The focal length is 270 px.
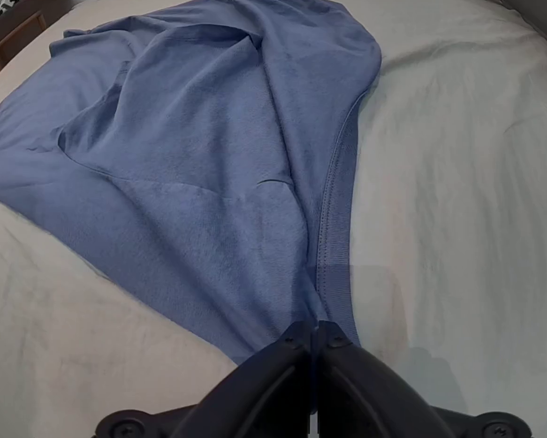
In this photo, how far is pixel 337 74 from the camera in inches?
8.12

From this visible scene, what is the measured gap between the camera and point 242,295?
0.132 metres

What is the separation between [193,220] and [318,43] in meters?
0.221

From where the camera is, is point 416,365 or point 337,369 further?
point 416,365

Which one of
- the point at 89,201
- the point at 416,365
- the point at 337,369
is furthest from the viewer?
the point at 89,201

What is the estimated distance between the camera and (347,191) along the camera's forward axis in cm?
15.4

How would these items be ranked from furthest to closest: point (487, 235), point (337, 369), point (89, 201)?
1. point (89, 201)
2. point (487, 235)
3. point (337, 369)

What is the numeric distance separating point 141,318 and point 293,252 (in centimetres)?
9.6

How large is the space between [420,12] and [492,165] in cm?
35.9

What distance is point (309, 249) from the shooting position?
141 millimetres

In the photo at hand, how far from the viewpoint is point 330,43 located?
235 mm

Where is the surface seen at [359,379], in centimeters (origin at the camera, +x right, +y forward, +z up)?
(2.3, 6.5, -4.6)

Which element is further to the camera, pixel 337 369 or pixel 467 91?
pixel 467 91

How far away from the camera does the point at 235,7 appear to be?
1.026 feet

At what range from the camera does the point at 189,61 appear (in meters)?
0.241

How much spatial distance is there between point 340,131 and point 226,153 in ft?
0.262

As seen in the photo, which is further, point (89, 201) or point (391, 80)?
point (391, 80)

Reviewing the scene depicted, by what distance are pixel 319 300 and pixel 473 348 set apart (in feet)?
0.291

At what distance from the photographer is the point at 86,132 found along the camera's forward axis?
0.204 meters

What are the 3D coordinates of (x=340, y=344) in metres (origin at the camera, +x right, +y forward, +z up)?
(0.022, 0.084, -0.044)

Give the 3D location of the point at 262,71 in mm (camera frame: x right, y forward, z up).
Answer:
(-13, 222, 135)

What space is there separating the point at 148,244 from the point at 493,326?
0.665ft

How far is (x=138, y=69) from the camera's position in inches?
9.03
